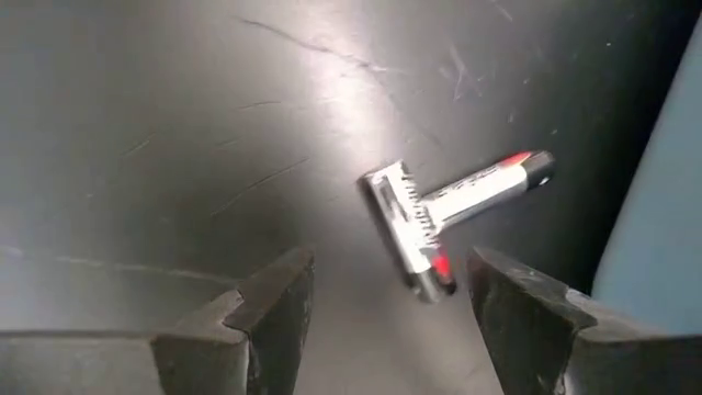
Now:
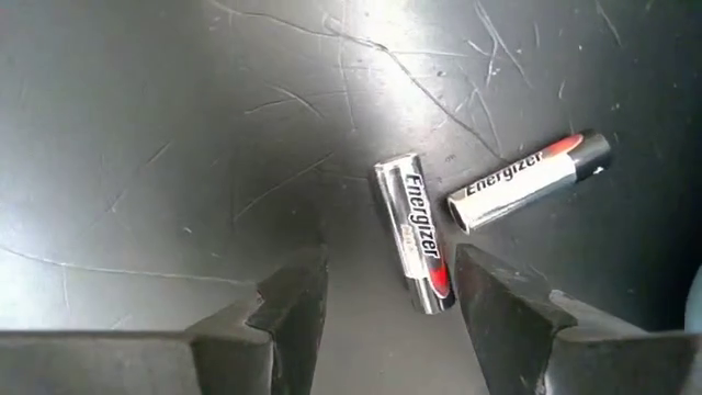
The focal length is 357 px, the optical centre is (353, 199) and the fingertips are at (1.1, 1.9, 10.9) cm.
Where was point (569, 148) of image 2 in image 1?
[521, 161]
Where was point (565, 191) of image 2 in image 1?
[516, 198]
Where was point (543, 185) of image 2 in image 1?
[499, 191]
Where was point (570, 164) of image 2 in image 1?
[523, 173]
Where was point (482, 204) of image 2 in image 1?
[448, 206]
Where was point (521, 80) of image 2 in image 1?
[480, 104]
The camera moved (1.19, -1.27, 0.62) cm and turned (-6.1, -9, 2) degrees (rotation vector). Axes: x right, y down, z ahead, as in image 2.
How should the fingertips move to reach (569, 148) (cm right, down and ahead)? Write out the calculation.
Same point in image 1: (521, 161)
Lens distortion: small
Without the rotation = (521, 161) rotated by (6.1, 9, -2) degrees = (598, 109)
Parallax in y = 109 - 148 = -39 px
Pixels from centre = 109 - 199 = -90 px
Depth = (focal length · move down - pixels from centre · move ahead) / parallax = (357 · (-1.27) - (-90) · 0.62) / (-39) = (-453.39 - (-55.8)) / (-39) = -397.59 / (-39) = 10.2 cm
Right of the camera = (x - centre x) · depth / focal length = (569 - 353) · 10.2 / 357 = 6.2 cm
Down from the camera = (y - centre y) · depth / focal length = (148 - 199) · 10.2 / 357 = -1.5 cm
Offset = (right, down, depth) - fingertips = (6.2, -1.5, 10.2) - (1.1, 1.9, 10.9) = (5.1, -3.4, -0.7) cm
Between the fingers? no
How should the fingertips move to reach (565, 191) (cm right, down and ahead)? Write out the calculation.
Same point in image 1: (516, 198)
Lens distortion: small
Without the rotation = (516, 198) rotated by (6.1, 9, -2) degrees = (590, 151)
Parallax in y = 151 - 191 = -40 px
Pixels from centre = 151 - 199 = -48 px
Depth = (focal length · move down - pixels from centre · move ahead) / parallax = (357 · (-1.27) - (-48) · 0.62) / (-40) = (-453.39 - (-29.76)) / (-40) = -423.63 / (-40) = 10.6 cm
Right of the camera = (x - centre x) · depth / focal length = (565 - 353) · 10.6 / 357 = 6.3 cm
Down from the camera = (y - centre y) · depth / focal length = (191 - 199) · 10.6 / 357 = -0.2 cm
Offset = (right, down, depth) - fingertips = (6.3, -0.2, 10.6) - (1.1, 1.9, 10.9) = (5.2, -2.1, -0.3) cm
Between the fingers? no
